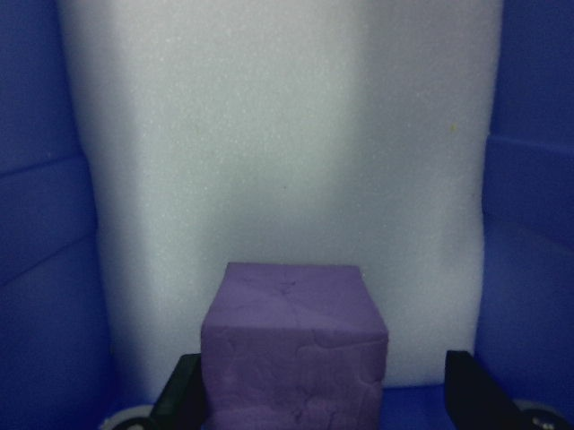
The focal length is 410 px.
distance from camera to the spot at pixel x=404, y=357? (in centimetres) 19.6 cm
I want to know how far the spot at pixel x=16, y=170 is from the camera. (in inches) 5.3 in
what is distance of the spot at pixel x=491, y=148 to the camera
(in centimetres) 17.0 cm
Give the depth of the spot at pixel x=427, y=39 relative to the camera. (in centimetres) 16.1 cm
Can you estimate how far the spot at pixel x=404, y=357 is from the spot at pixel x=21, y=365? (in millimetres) 155 mm
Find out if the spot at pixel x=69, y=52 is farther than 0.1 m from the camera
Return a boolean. True
